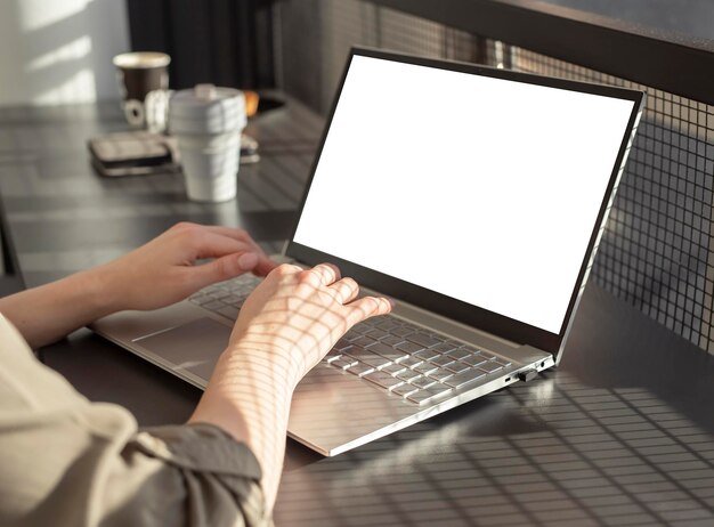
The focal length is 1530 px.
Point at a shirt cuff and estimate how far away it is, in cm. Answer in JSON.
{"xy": [200, 450], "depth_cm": 97.4}
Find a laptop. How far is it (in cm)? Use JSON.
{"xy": [430, 241], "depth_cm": 130.8}
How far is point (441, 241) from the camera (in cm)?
129.9
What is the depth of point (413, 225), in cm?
132.4
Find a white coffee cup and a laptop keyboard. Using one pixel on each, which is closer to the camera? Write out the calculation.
White coffee cup: at (209, 139), depth: about 171.9 cm
Laptop keyboard: at (383, 350), depth: about 123.6 cm
Depths: 123.6 < 171.9
Answer: laptop keyboard
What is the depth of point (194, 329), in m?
1.303
